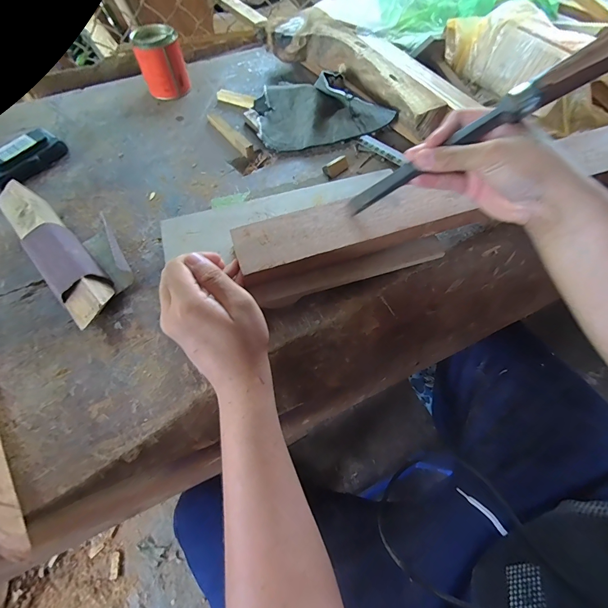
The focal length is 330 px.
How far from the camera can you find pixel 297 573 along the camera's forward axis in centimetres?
22.1

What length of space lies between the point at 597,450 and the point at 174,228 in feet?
1.82

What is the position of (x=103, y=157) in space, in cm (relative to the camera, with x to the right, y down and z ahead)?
(-30.0, -22.0, 48.9)

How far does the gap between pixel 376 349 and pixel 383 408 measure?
2.193 ft

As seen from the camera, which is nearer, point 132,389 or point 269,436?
point 269,436

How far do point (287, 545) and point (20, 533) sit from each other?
194mm

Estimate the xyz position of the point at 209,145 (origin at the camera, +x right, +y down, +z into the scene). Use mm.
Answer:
(-144, -243, 499)

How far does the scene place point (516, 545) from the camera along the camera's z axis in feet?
1.03

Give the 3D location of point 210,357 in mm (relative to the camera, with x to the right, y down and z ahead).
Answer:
(-78, 45, 270)

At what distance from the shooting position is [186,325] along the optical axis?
0.26m

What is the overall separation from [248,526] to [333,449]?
72.9 centimetres

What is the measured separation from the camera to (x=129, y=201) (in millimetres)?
440

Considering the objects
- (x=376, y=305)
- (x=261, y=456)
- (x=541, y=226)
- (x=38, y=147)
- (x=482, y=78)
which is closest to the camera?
(x=261, y=456)

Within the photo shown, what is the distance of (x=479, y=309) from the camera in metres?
0.46

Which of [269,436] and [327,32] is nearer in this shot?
[269,436]

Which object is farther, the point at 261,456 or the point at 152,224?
the point at 152,224

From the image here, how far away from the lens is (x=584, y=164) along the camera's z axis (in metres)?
0.37

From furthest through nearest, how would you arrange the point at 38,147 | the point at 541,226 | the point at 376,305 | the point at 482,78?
the point at 482,78 → the point at 38,147 → the point at 376,305 → the point at 541,226

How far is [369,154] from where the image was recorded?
484mm

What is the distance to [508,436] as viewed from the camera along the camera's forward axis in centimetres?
41.2

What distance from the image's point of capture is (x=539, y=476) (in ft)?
1.21

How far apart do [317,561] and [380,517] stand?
0.596 ft

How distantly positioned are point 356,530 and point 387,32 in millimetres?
842
